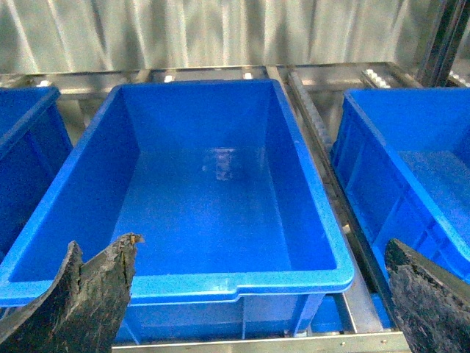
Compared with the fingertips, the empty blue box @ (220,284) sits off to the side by 2 cm left.
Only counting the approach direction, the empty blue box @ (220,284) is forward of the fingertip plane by 11 cm.
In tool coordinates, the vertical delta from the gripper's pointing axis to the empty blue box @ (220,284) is 15 cm down.
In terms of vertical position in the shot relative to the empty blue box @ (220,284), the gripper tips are further up.
